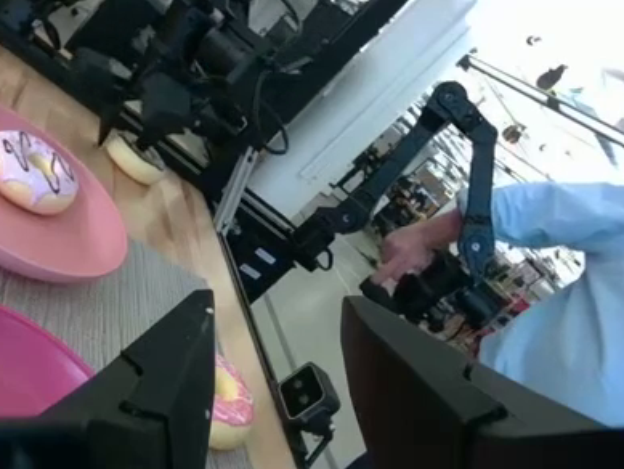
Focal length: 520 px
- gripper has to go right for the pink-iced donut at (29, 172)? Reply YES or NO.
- NO
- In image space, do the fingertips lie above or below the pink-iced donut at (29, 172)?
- below
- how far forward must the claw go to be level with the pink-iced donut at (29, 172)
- 11 inches
